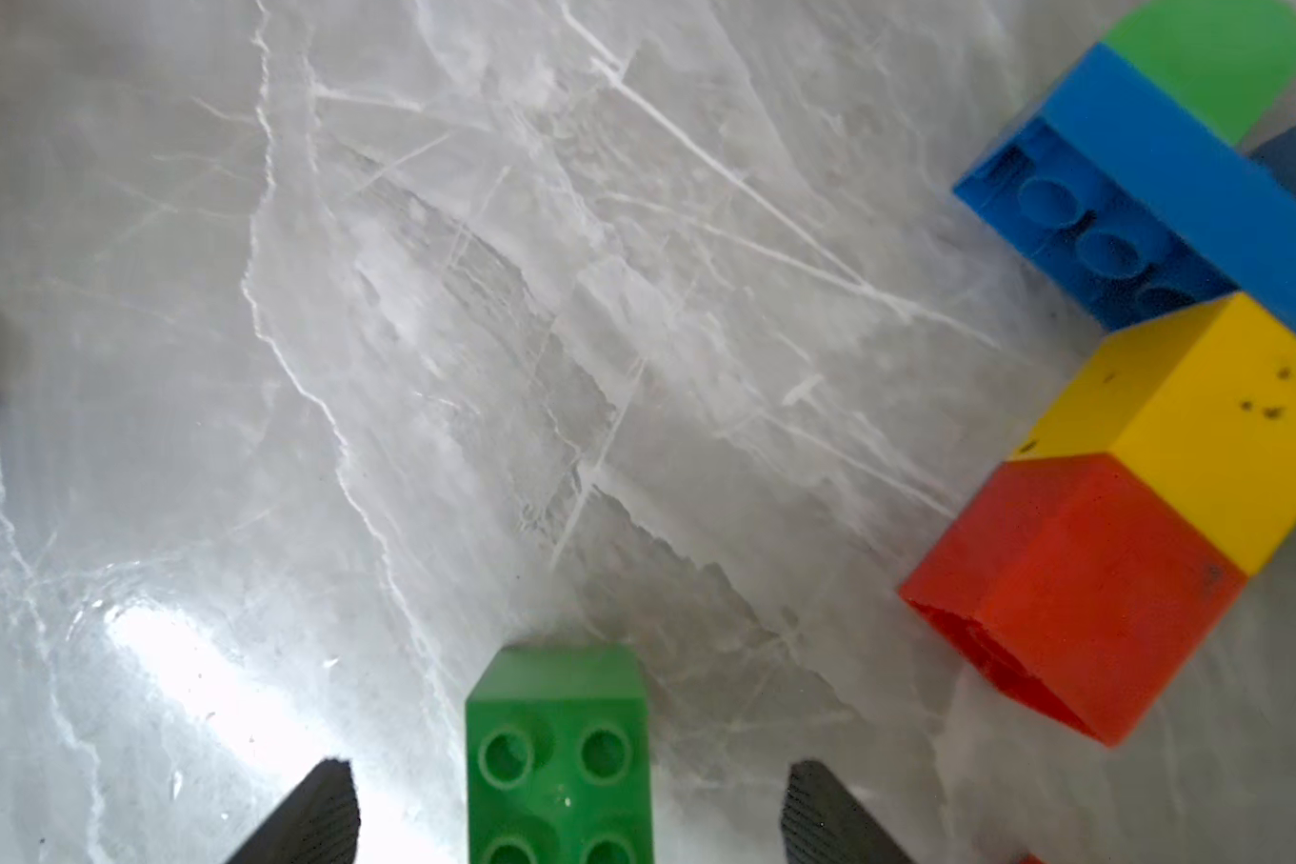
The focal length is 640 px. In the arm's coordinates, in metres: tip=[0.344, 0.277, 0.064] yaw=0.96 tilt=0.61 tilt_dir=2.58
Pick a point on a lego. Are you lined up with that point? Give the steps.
Lego: pixel (555, 709)
Where the gripper would land if it went straight down: (573, 771)
Error right in the image ≈ -0.003 m
Error up in the image ≈ 0.009 m
Image right, in the arm's axes = (cos(yaw), sin(yaw)) = (cos(0.96), sin(0.96)) = (0.574, 0.819)
Image up, in the arm's axes = (-sin(yaw), cos(yaw)) = (-0.819, 0.574)
Move = error right × image right + error up × image up = -0.003 × (0.574, 0.819) + 0.009 × (-0.819, 0.574) = (-0.009, 0.003) m
Goal = tip + move = (0.344, 0.277) + (-0.009, 0.003) = (0.335, 0.280) m
Length of the move = √((-0.009)² + 0.003²) = 0.009 m
Lined up (within 0.02 m)? 0.009 < 0.02, so yes
